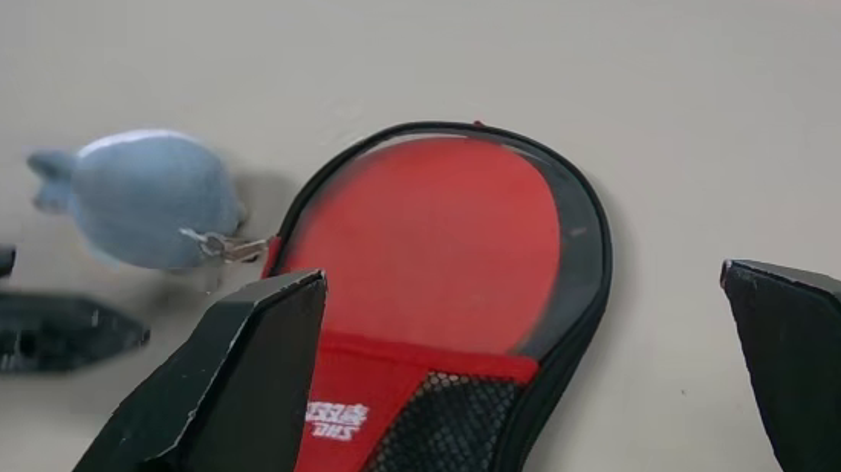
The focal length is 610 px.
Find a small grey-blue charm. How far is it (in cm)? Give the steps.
Pixel: (133, 196)
Edge pixels: (136, 130), (136, 266)
Span in the image = 266 − 130 = 136 px
Real span ≈ 6.7 cm
Depth = focal length × real span ÷ span in the image = 610 × 6.7 ÷ 136 = 30.1 cm
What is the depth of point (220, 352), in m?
0.069
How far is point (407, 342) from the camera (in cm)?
25.8
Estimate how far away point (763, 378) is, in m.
0.090
